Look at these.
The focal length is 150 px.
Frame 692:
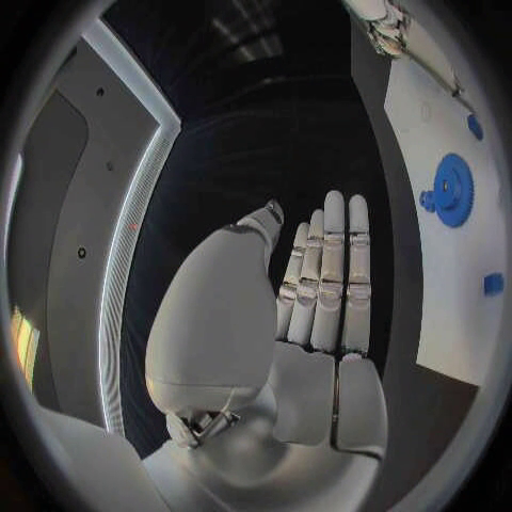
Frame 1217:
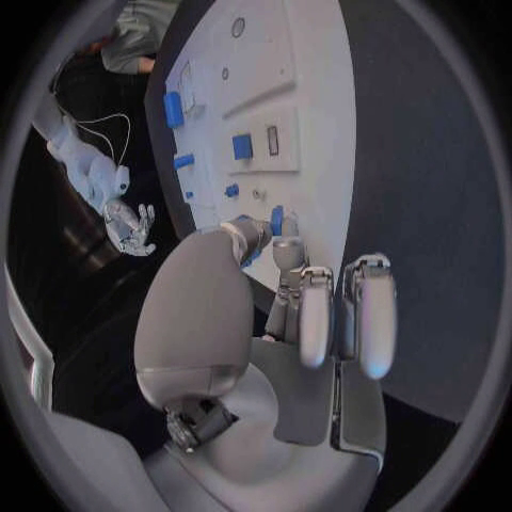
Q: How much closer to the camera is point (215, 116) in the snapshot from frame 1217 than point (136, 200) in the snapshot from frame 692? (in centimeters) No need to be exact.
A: 68
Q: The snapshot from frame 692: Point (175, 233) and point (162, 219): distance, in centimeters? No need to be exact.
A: 19
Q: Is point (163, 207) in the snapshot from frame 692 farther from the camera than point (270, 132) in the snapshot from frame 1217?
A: Yes.
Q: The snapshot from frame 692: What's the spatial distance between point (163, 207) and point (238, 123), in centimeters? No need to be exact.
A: 65
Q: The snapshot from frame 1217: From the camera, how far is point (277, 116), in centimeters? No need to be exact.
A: 11
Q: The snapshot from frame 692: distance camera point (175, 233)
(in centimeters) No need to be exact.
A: 69
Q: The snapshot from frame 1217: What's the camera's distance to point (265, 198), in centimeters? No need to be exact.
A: 18
